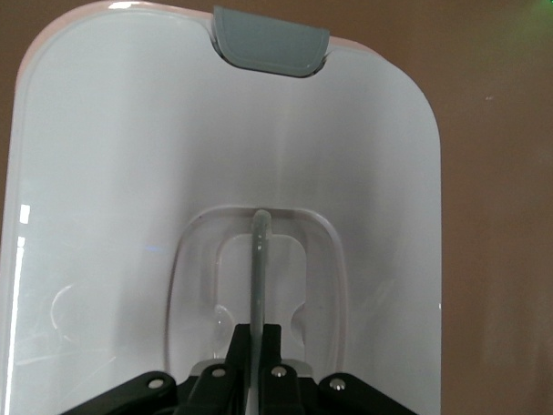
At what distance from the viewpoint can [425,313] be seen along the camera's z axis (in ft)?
0.663

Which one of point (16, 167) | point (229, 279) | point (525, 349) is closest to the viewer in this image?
point (16, 167)

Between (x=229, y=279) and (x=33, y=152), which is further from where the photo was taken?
(x=229, y=279)

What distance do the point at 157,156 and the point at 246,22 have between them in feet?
0.270

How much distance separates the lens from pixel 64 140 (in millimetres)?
168

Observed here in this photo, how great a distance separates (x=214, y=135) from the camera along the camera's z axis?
0.633 ft

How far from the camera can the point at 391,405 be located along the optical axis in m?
0.098

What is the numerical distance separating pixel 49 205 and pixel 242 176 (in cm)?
9.5

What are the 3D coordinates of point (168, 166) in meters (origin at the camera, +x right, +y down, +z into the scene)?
(-0.057, -0.022, 0.189)

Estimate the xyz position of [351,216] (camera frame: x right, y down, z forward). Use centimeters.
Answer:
(4.4, 0.5, 20.9)

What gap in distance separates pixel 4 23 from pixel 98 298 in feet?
0.868

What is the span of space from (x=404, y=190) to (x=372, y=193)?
1.9 centimetres

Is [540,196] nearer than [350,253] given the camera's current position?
No

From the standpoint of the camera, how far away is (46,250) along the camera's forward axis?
16.3 cm

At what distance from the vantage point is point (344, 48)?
192 millimetres

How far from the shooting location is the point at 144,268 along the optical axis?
0.604ft

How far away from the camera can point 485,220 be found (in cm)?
43.0

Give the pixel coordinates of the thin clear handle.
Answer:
[261, 264]
